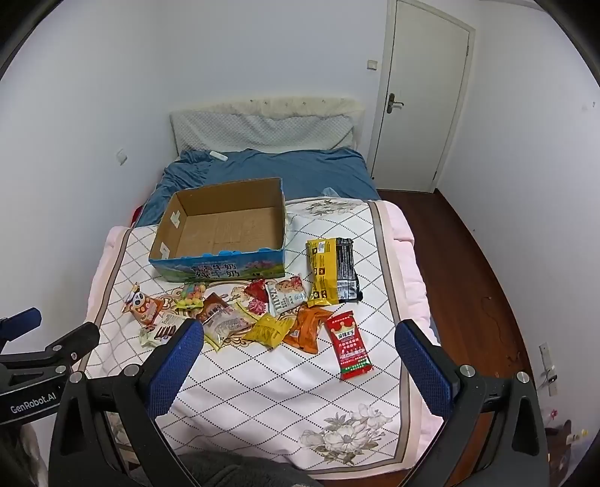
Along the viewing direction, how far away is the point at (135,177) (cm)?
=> About 114.4 cm
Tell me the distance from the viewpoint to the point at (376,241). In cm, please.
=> About 59.2 cm
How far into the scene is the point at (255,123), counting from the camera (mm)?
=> About 1588 mm
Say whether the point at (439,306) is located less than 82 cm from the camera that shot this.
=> No
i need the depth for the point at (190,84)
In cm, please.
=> About 129.6 cm
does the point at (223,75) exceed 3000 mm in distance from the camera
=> No
